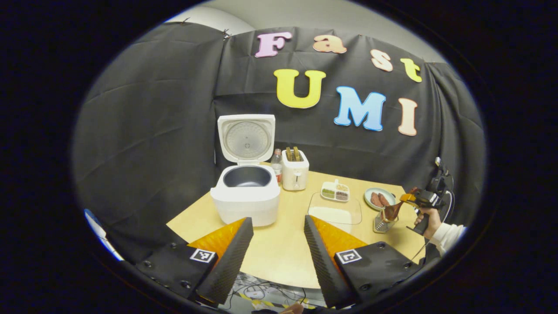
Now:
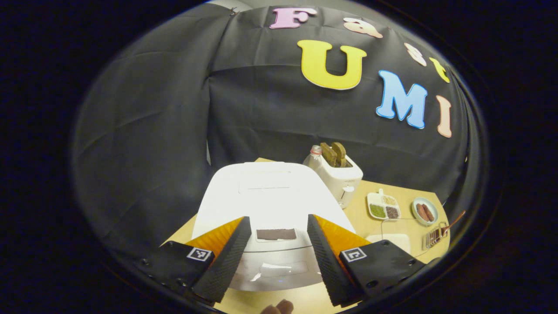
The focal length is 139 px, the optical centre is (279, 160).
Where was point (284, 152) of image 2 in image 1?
hidden
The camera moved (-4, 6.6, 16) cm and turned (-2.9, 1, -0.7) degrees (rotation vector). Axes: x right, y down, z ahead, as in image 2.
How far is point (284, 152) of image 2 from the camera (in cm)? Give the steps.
In image 1: hidden, so can't triangulate
Depth ≈ 65.3 cm
